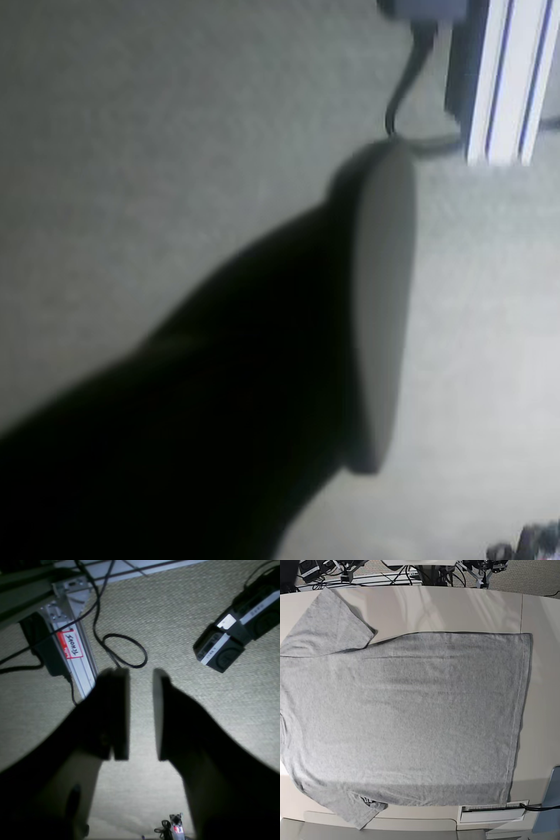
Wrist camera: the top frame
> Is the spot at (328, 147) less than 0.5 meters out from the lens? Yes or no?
no
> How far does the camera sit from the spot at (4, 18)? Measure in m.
0.650 meters
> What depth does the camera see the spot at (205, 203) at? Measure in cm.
76.8 centimeters
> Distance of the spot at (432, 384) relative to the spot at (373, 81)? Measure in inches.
17.5 inches
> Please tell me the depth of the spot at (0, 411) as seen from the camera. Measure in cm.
104.3 centimeters
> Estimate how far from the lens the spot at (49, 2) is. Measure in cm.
63.4 centimeters
